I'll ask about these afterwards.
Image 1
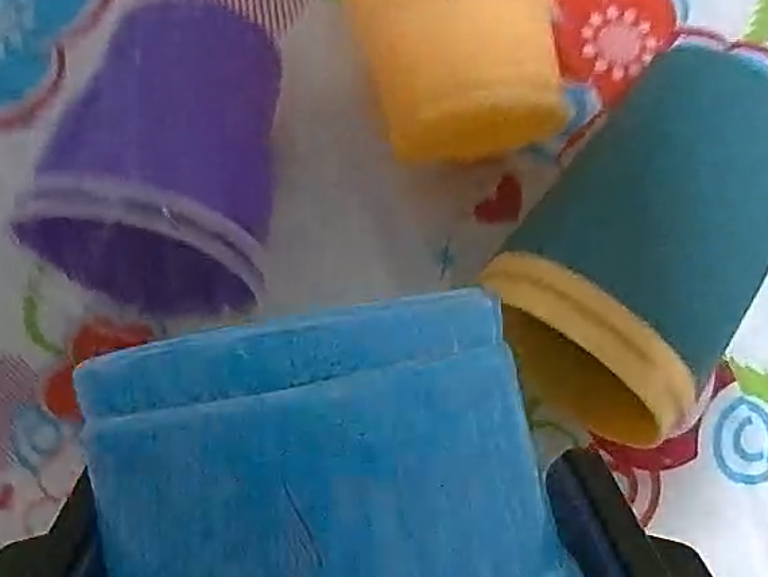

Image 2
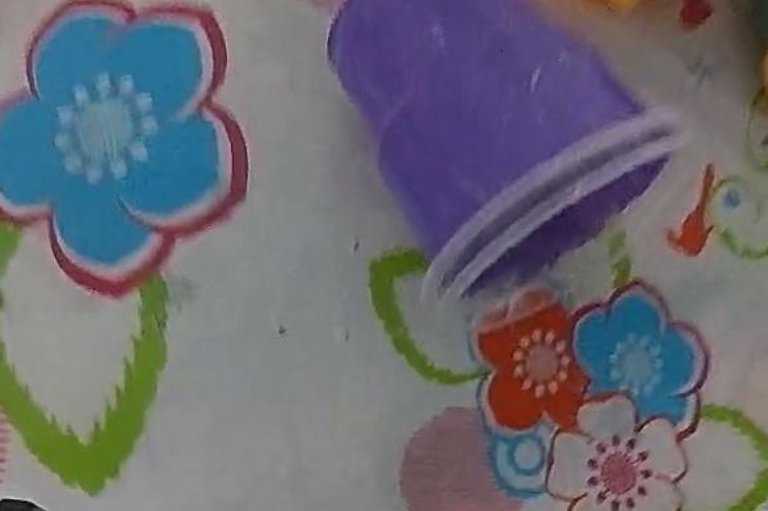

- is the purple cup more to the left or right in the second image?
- right
